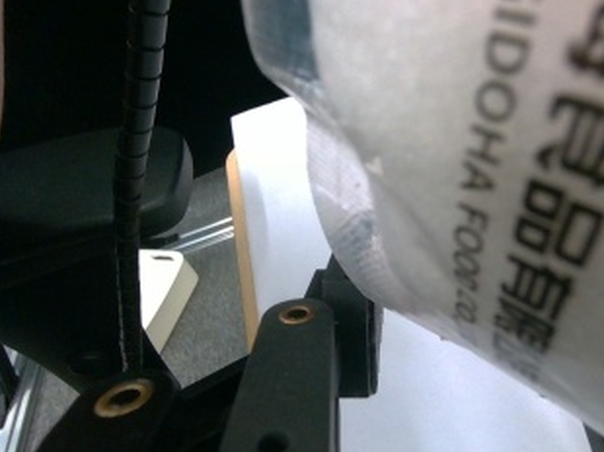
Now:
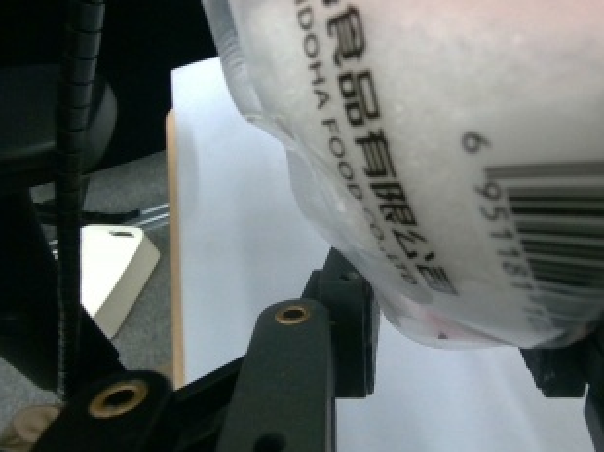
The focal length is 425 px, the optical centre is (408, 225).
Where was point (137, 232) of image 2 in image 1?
[177, 256]
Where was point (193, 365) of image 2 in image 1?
hidden
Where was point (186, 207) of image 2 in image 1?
[257, 255]
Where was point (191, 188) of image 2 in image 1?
[261, 235]
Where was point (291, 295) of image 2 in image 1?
hidden
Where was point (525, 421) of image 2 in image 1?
out of view
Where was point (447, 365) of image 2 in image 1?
[530, 422]
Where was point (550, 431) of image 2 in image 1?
out of view
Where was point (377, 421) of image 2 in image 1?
out of view
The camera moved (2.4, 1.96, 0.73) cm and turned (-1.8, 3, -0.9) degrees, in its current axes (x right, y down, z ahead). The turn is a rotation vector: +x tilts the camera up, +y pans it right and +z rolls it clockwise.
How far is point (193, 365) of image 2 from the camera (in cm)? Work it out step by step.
Match in image 1: hidden, so can't triangulate
Depth by eye ≈ 18.6 cm
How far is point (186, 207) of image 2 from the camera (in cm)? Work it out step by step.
Match in image 1: (257, 255)
Lens distortion: small
Without the rotation = (257, 255) rotated by (1.8, -3, 0.9) degrees = (231, 239)
Disparity in x = 231 − 186 = 45 px
Pixels from centre = 231 − 408 = -177 px
Depth = (focal length × move right − pixels from centre × move ahead) / disparity = (425 × 2.4 − (-177) × 0.73) / 45 = (1020 − (-129.21)) / 45 = 1149.21 / 45 = 25.5 cm
